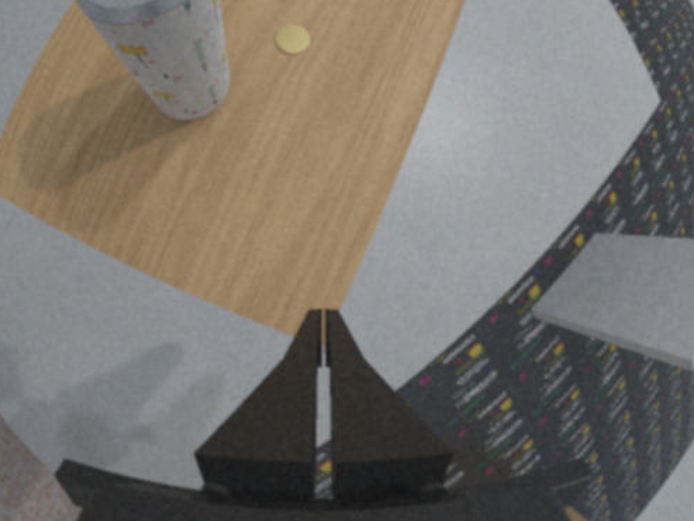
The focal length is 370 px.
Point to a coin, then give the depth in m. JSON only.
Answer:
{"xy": [292, 38], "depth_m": 0.217}

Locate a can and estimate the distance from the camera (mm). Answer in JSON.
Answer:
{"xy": [161, 10], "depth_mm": 85}

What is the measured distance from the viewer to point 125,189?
7.99 inches

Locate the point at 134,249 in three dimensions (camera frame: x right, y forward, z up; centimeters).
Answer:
(-13.8, 20.9, 0.5)

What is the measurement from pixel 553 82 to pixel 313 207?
26.1cm

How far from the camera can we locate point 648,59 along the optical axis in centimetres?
154.5

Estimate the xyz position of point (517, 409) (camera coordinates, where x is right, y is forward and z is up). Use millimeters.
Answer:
(774, 1440, -673)

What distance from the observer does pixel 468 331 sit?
4.299 ft

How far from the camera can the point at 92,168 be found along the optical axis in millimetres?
195

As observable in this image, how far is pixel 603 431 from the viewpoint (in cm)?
169.8

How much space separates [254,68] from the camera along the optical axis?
215mm

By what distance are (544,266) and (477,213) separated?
133.0 cm

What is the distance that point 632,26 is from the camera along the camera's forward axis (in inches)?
58.77

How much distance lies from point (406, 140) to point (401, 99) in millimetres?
31

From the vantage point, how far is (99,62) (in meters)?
0.185

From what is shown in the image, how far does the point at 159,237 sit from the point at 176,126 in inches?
2.90
